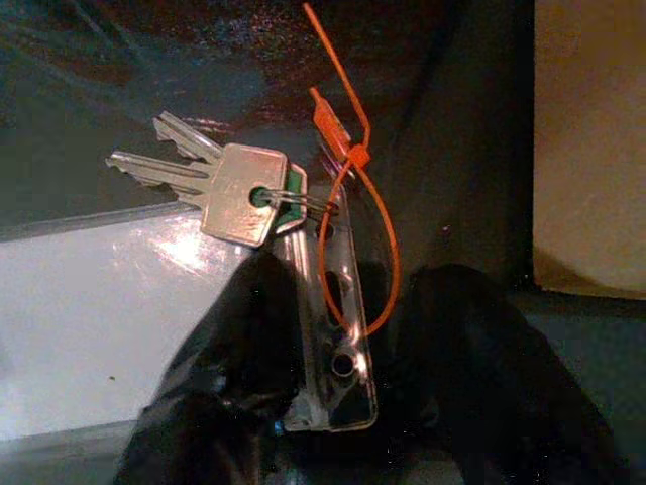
point (120, 424) or point (139, 66) farther away: Point (139, 66).
depth at point (287, 451): 3.9 inches.
point (579, 312) z-depth: 3.8 inches.
camera-to-point (375, 270) distance: 4.2 inches.
